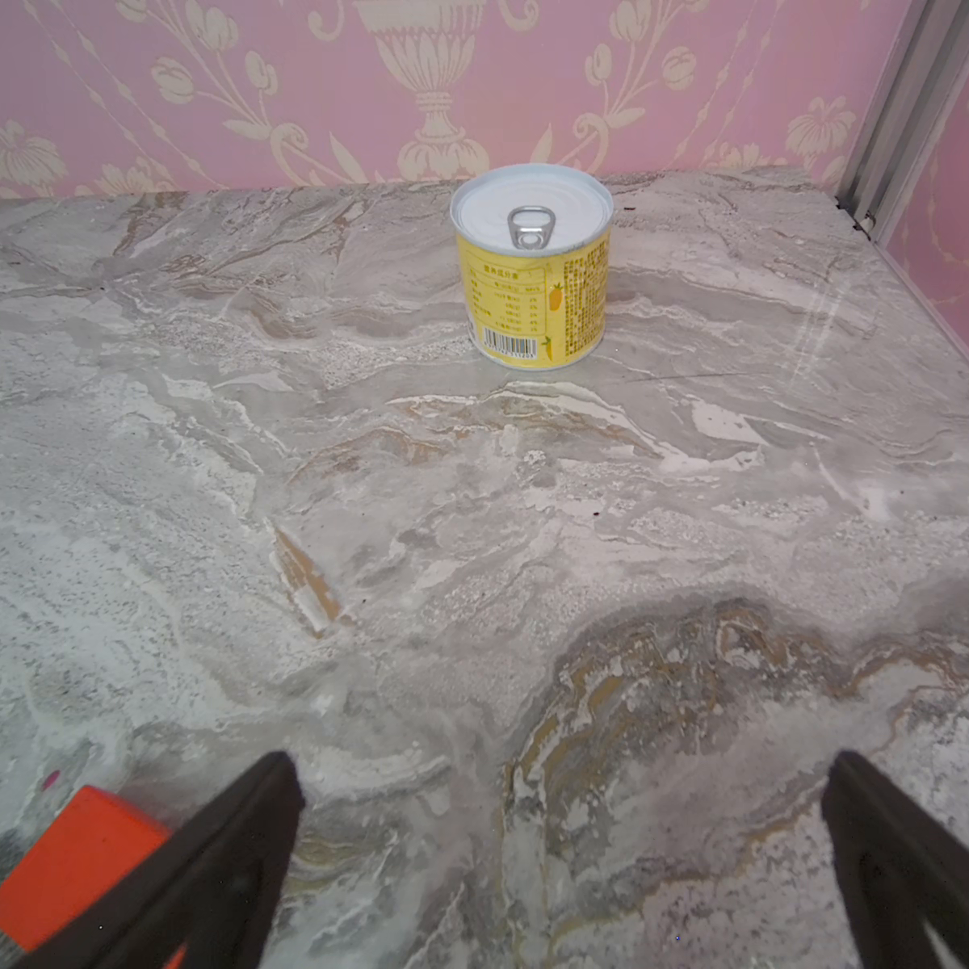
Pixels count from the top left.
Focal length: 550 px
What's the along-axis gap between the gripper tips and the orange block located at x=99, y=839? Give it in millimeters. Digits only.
23

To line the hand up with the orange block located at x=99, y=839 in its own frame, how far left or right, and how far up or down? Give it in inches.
4.7 left and 2.1 down

